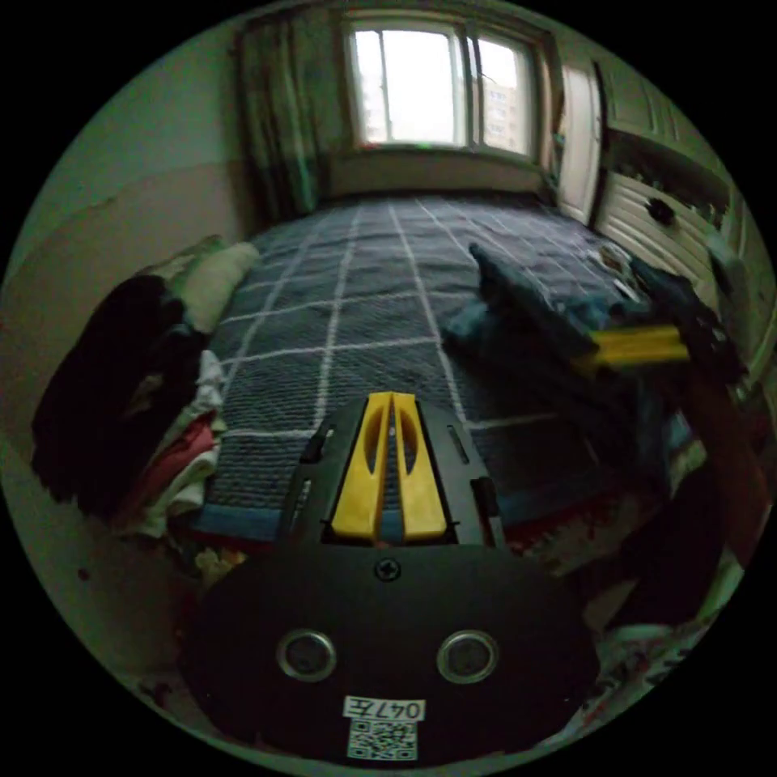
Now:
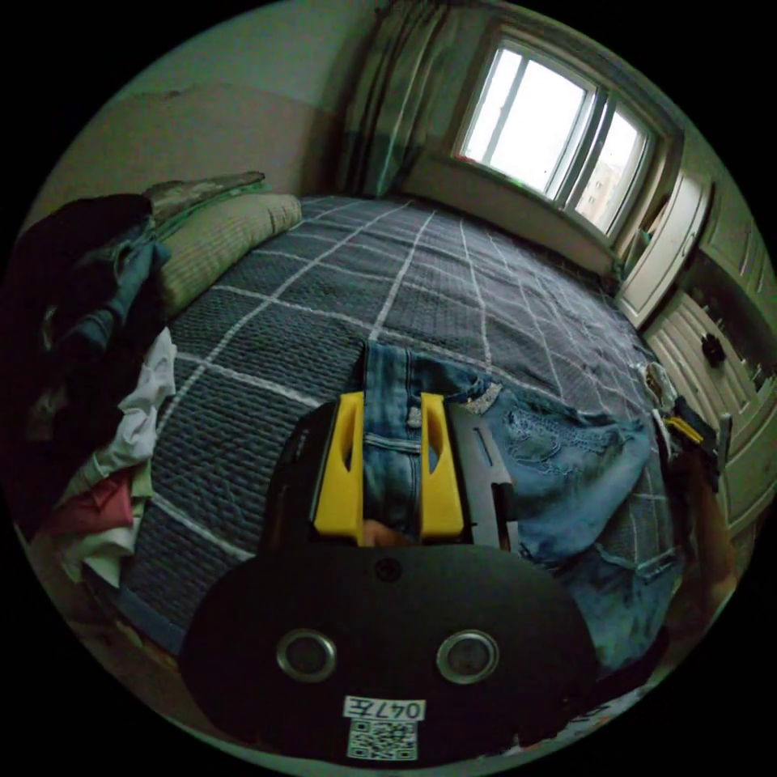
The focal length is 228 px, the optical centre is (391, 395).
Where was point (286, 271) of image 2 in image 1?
[264, 295]
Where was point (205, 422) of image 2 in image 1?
[250, 385]
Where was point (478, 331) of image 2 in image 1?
[412, 275]
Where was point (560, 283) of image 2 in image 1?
[495, 214]
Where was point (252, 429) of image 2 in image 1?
[279, 375]
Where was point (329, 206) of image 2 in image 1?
[276, 236]
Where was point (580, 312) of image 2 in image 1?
[519, 230]
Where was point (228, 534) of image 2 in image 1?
[278, 428]
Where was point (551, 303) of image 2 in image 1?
[485, 234]
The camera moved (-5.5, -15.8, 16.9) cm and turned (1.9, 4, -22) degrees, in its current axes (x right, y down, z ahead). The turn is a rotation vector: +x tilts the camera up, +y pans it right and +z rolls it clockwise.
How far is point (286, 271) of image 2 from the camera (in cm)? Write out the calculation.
In image 1: (264, 295)
Lens distortion: too large to triangulate
Depth ≈ 48.0 cm
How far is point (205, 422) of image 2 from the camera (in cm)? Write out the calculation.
In image 1: (250, 385)
Lens distortion: too large to triangulate
Depth ≈ 23.5 cm
